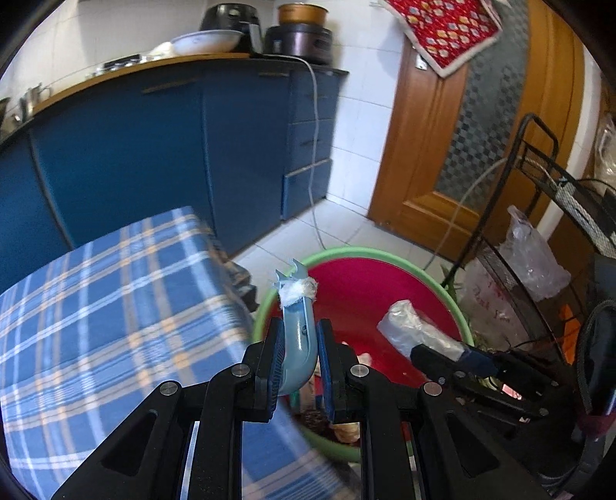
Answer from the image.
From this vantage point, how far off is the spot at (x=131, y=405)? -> ~0.124 m
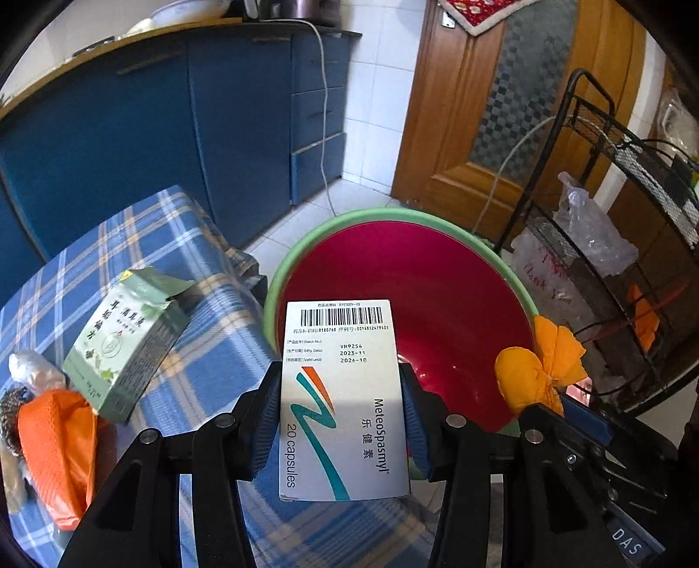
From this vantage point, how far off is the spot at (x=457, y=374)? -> ~0.329 m
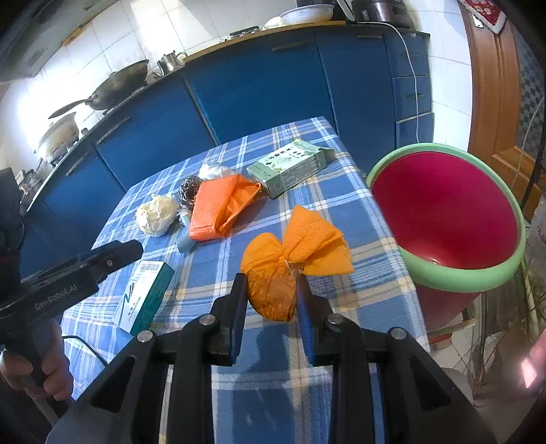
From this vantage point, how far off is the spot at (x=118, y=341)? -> ~0.166 m
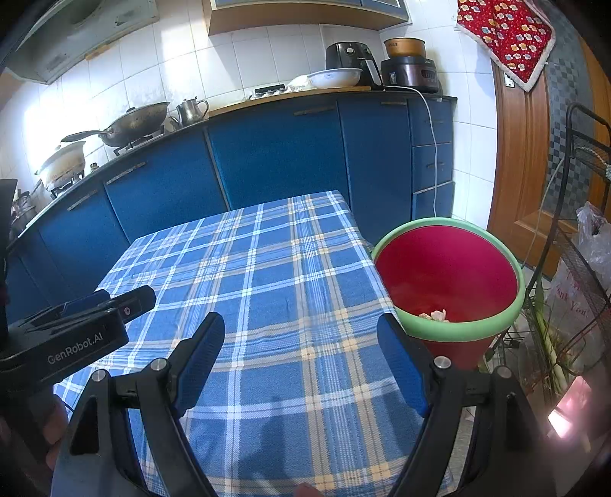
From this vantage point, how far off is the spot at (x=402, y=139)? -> ~0.882 m
